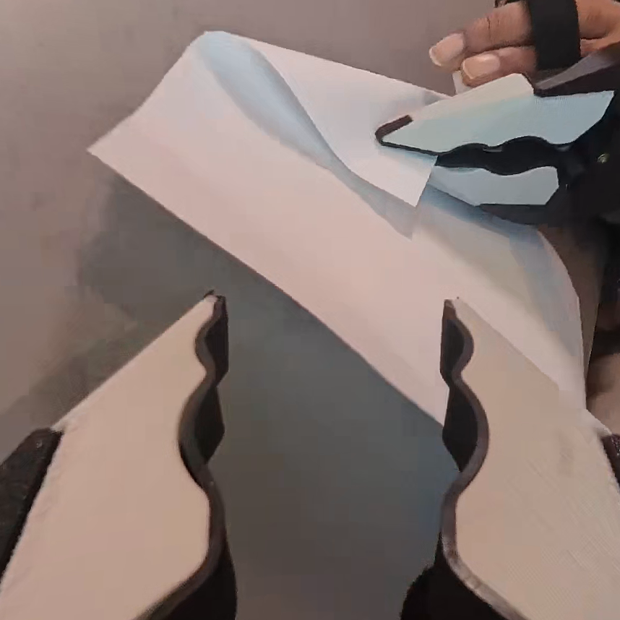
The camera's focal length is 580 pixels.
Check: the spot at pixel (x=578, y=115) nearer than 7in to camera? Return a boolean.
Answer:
False
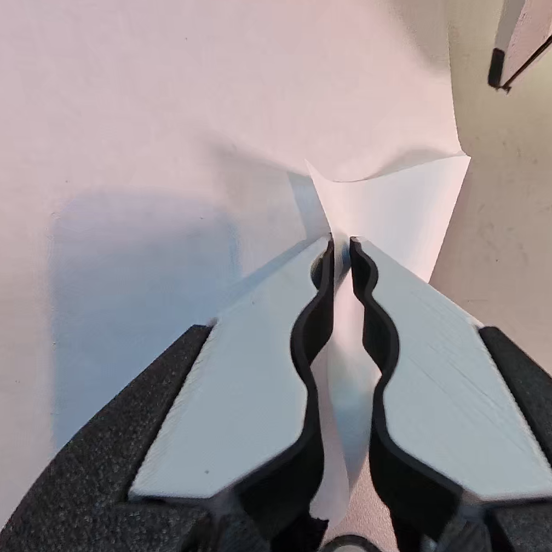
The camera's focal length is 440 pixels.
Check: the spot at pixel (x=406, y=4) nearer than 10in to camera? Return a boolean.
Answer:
True
